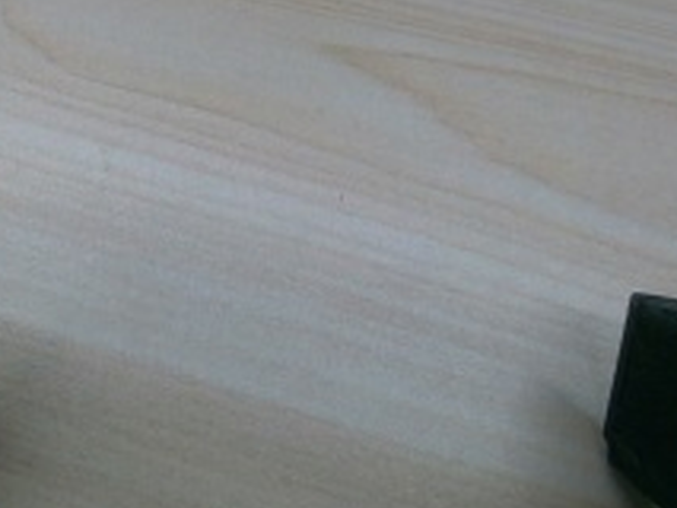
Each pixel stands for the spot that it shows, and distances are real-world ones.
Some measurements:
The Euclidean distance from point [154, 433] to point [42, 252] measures 3.5cm.
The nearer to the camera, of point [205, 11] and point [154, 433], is point [154, 433].
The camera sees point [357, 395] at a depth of 10.2cm.
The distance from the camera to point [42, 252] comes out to 10.5cm.
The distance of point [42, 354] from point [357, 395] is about 4.7cm.
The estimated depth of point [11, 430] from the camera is 9.1cm.
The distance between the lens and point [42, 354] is 9.7cm.
